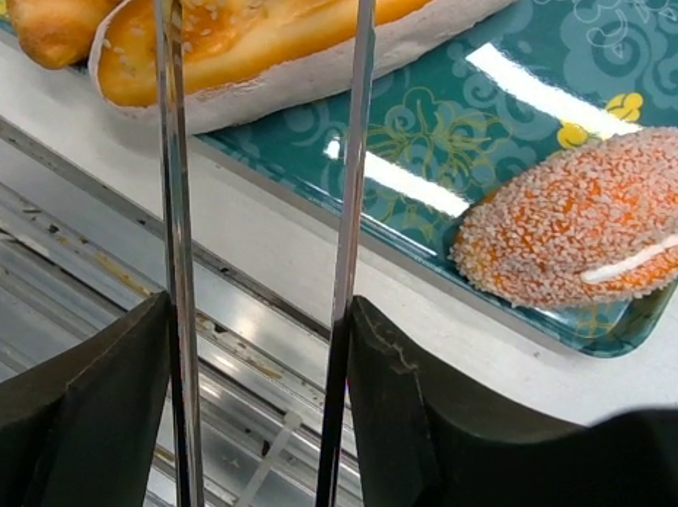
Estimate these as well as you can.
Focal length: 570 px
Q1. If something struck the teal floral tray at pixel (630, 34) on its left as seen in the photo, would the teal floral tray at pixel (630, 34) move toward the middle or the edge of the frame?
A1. the edge

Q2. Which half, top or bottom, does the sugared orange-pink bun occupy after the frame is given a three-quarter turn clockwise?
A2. top

